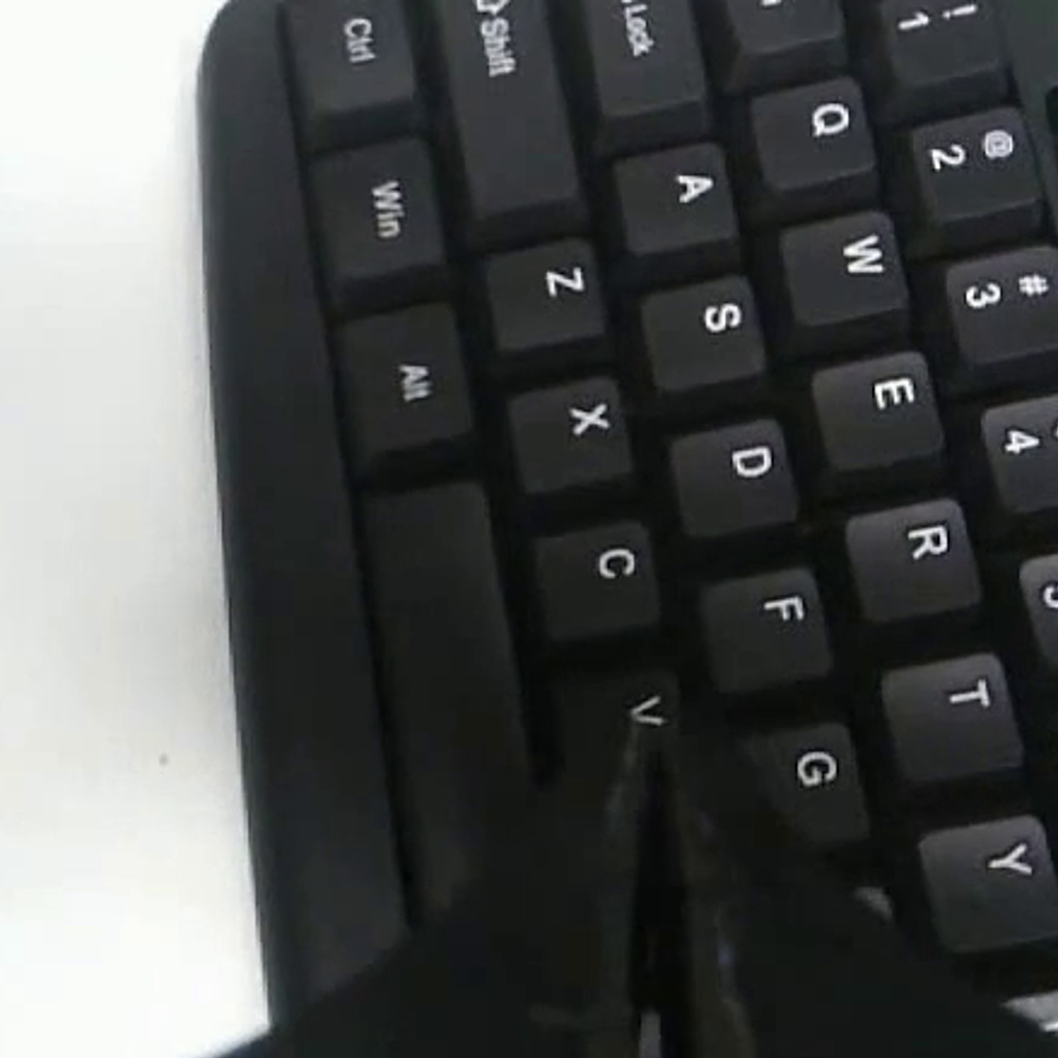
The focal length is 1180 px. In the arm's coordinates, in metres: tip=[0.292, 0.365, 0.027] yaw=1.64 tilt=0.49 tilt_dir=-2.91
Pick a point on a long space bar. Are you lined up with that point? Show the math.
Long space bar: at (439, 613)
Spot straight below the gripper: (663, 839)
Error right in the image ≈ -0.028 m
Error up in the image ≈ 0.026 m
Image right, in the arm's axes = (cos(yaw), sin(yaw)) = (cos(1.64), sin(1.64)) = (-0.069, 0.998)
Image up, in the arm's axes = (-sin(yaw), cos(yaw)) = (-0.998, -0.069)
Move = error right · image right + error up · image up = -0.028 · (-0.069, 0.998) + 0.026 · (-0.998, -0.069) = (-0.024, -0.030) m
New position = tip + move = (0.292, 0.365) + (-0.024, -0.030) = (0.268, 0.335) m
Distance to move = √((-0.024)² + (-0.030)²) = 0.038 m
Lined up (within 0.02 m)? 0.038 ≥ 0.02, so no
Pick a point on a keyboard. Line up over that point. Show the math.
Keyboard: at (851, 374)
Spot straight below the gripper: (663, 839)
Error right in the image ≈ 0.023 m
Error up in the image ≈ 0.057 m
Image right, in the arm's axes = (cos(yaw), sin(yaw)) = (cos(1.64), sin(1.64)) = (-0.069, 0.998)
Image up, in the arm's axes = (-sin(yaw), cos(yaw)) = (-0.998, -0.069)
Move = error right · image right + error up · image up = 0.023 · (-0.069, 0.998) + 0.057 · (-0.998, -0.069) = (-0.058, 0.019) m
New position = tip + move = (0.292, 0.365) + (-0.058, 0.019) = (0.234, 0.384) m
Distance to move = √((-0.058)² + 0.019²) = 0.061 m
Lined up already (within 0.02 m)? 0.061 ≥ 0.02, so no
